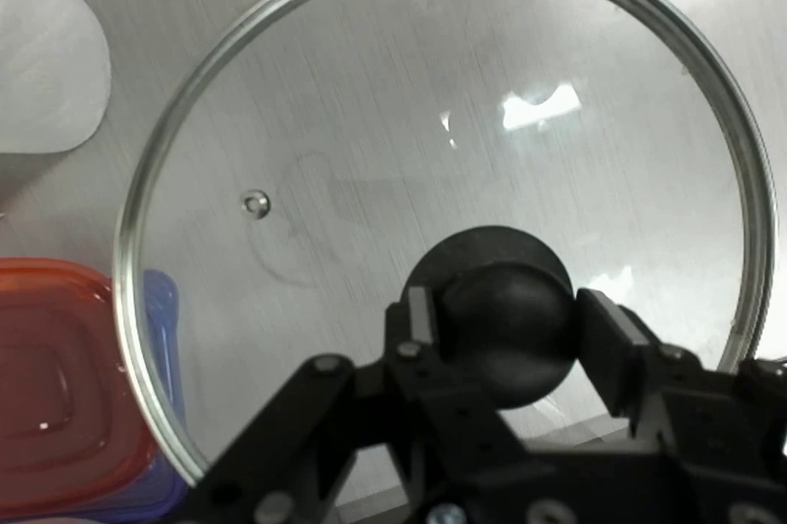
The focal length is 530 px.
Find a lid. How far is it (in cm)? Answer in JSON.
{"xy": [406, 122], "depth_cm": 39.0}
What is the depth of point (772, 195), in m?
0.208
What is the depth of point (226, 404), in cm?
42.3
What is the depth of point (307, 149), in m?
0.392
